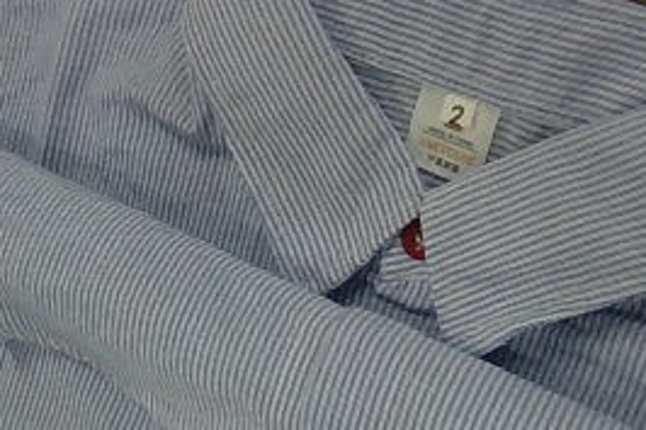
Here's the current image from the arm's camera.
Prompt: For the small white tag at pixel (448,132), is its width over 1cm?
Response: yep

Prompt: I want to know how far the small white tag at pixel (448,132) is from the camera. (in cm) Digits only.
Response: 31.5

